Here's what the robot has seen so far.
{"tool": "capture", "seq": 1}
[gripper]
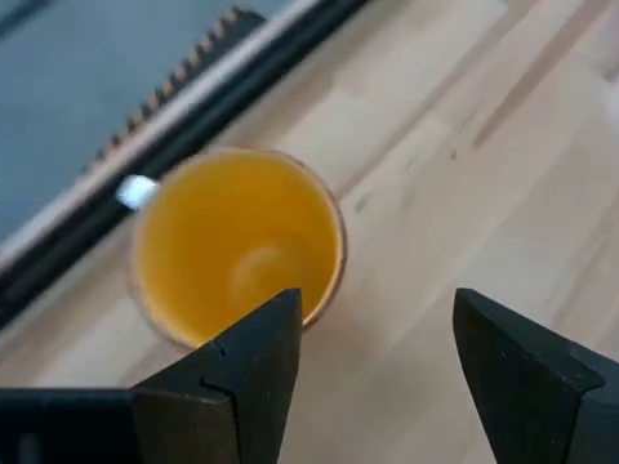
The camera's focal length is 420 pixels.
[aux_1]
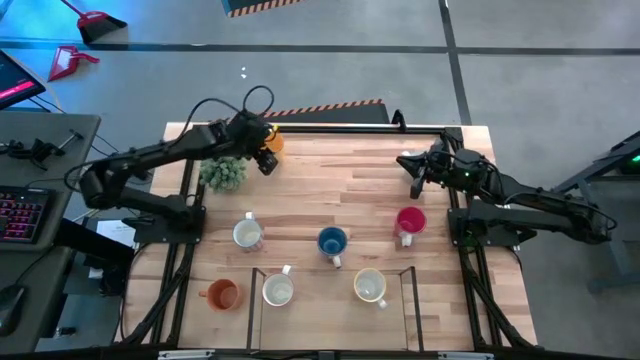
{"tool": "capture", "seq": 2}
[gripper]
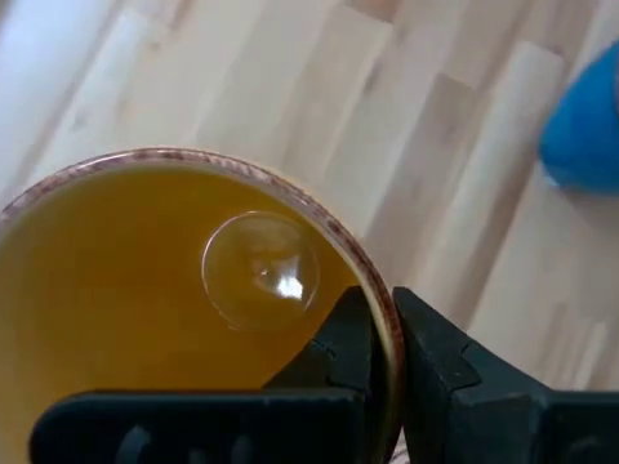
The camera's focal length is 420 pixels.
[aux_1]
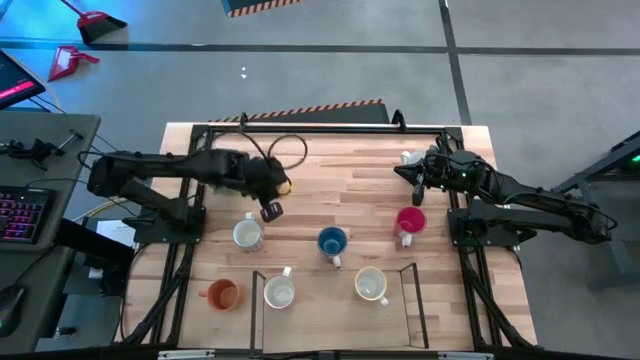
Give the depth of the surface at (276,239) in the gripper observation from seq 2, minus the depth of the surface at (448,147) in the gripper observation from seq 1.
-0.137 m
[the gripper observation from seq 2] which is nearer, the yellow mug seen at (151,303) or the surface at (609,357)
the yellow mug seen at (151,303)
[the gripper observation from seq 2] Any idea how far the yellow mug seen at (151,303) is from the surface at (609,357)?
0.288 m
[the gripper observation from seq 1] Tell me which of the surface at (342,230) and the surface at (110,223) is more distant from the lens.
the surface at (110,223)
